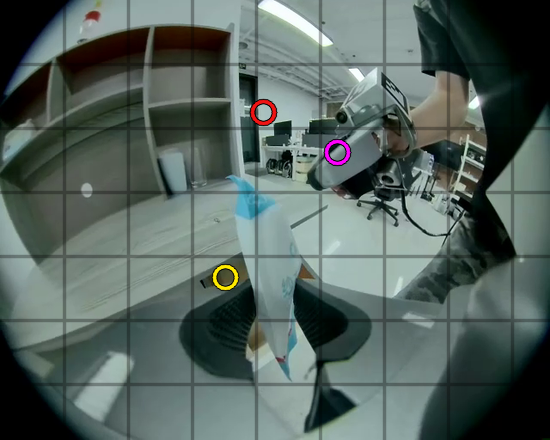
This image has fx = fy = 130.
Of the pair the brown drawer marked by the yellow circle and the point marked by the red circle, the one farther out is the point marked by the red circle.
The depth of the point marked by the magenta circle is 10.7 cm.
